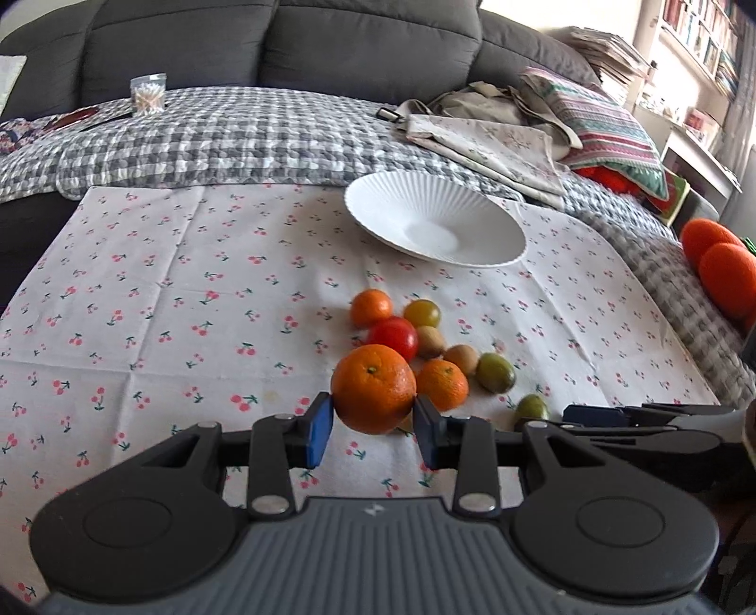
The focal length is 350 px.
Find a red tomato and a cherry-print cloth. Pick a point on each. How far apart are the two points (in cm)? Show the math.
Red tomato: at (395, 331), depth ≈ 25.4 cm
Cherry-print cloth: at (169, 310), depth ≈ 26.2 cm
Difference in the image plane ≈ 18.9 cm
Depth difference = 26.2 - 25.4 = 0.8 cm
Distance = √(difference in the image plane² + depth difference²) = √(18.9² + 0.8²) = 18.9 cm
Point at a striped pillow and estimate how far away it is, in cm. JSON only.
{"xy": [615, 142], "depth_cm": 59.3}
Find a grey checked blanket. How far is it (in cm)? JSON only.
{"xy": [213, 135], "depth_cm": 41.4}
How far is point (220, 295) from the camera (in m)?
0.287
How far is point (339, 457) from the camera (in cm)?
20.6
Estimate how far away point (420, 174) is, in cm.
46.0
